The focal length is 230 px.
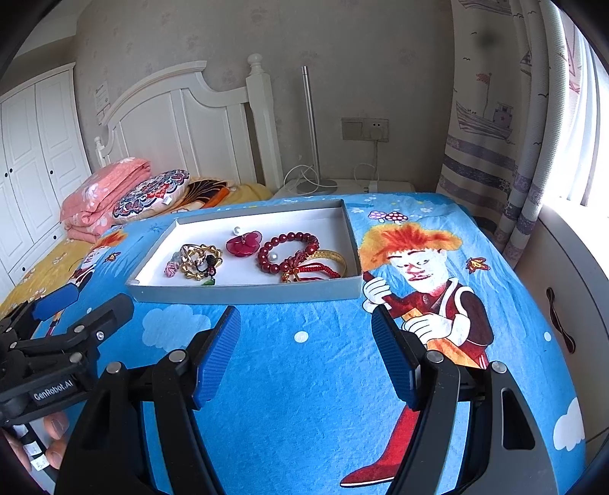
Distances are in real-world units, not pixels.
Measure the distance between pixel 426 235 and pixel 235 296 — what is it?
263mm

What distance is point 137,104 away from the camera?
2.802 ft

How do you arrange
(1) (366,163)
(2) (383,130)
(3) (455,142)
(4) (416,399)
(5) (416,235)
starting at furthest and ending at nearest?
(1) (366,163), (2) (383,130), (3) (455,142), (5) (416,235), (4) (416,399)

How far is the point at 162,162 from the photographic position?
104.6 cm

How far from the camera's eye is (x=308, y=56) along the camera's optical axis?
63.7 centimetres

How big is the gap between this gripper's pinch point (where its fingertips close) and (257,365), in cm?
9.1

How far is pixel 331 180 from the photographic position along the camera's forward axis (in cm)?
85.6

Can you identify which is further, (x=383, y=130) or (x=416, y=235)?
(x=383, y=130)

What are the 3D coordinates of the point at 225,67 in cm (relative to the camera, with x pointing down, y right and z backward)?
(-77.3, -33.7, -71.7)

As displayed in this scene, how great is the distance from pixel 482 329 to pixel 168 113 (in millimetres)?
1328

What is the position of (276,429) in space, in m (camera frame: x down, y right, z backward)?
(0.131, -0.022, -0.136)

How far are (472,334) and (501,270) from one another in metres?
0.123

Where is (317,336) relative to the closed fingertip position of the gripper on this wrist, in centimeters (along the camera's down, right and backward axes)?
(3.9, 0.9, -7.2)

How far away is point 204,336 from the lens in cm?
8.7

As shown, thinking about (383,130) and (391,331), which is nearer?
(391,331)

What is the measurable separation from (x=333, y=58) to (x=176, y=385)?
0.935 m

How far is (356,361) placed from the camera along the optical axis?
0.176 m

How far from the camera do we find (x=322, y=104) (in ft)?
2.445

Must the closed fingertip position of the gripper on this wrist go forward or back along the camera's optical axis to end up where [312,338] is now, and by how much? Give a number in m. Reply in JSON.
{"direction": "forward", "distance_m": 0.071}

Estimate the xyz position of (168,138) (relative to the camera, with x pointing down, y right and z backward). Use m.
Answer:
(-0.579, -0.709, -0.951)

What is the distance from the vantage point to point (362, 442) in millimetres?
121

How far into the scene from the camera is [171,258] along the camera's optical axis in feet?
1.036

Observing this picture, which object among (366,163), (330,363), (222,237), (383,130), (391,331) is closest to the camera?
(391,331)

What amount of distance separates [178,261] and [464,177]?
0.631 meters

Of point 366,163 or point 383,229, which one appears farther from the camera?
point 366,163

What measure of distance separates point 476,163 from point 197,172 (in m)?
1.140

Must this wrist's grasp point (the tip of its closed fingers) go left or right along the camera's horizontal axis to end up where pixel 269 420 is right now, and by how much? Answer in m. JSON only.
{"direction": "left", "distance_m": 0.029}
